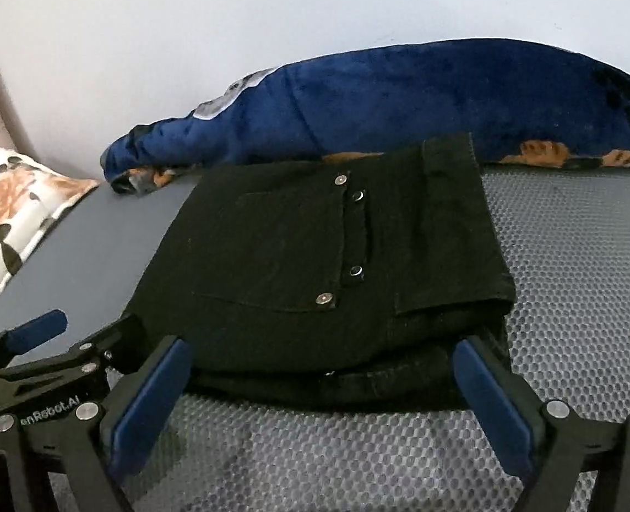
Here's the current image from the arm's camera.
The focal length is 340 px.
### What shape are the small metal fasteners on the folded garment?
Round

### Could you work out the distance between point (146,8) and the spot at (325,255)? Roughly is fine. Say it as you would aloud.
Twenty-three inches.

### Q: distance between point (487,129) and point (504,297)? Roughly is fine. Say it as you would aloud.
Seven inches.

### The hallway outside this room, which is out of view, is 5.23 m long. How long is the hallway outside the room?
The hallway outside the room is 5.23 m long.

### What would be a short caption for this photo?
Robot gripper facing a folded garment

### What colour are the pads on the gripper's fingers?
The pads on the gripper's fingers are dark blue.

